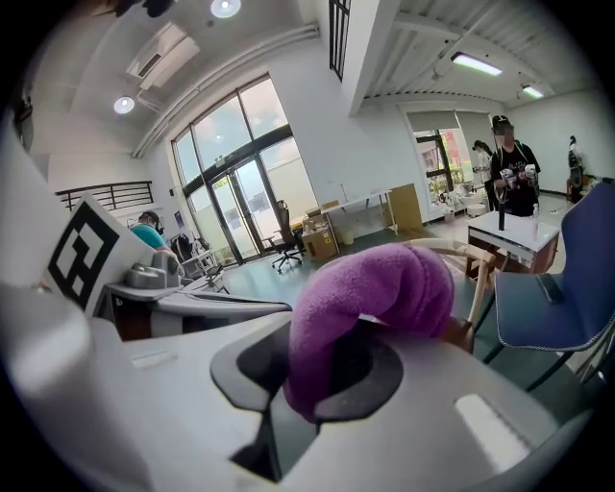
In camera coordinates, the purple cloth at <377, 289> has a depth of 6.4cm.
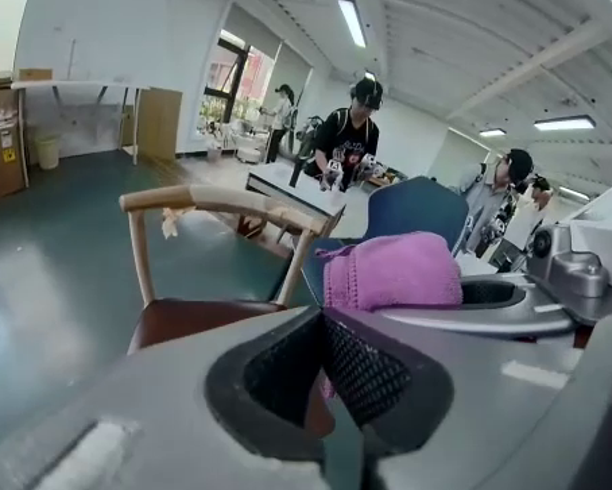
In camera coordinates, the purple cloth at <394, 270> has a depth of 12.1cm.
